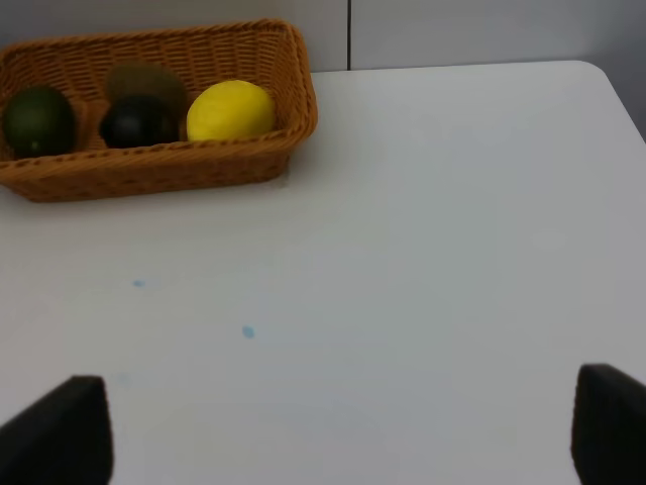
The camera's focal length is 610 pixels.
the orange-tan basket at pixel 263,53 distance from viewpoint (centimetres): 62.4
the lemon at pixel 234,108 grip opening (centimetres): 7.6
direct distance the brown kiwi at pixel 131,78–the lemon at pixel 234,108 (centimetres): 13.4
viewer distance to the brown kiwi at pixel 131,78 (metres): 0.584
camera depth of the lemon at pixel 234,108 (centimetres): 51.7
